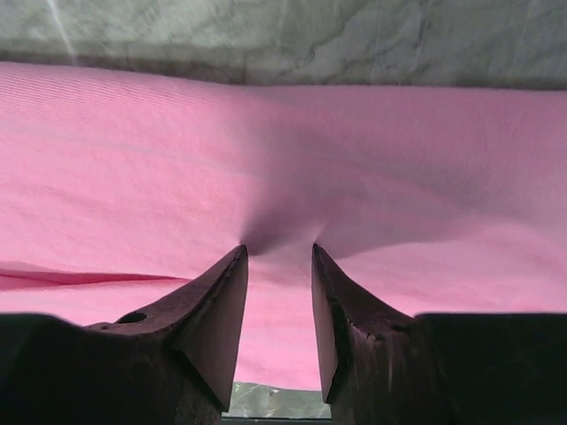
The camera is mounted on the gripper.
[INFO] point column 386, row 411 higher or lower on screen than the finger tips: Lower.
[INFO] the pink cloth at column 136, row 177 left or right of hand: Left.
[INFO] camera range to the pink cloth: 13 centimetres.
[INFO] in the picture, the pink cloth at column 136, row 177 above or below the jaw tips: Above.
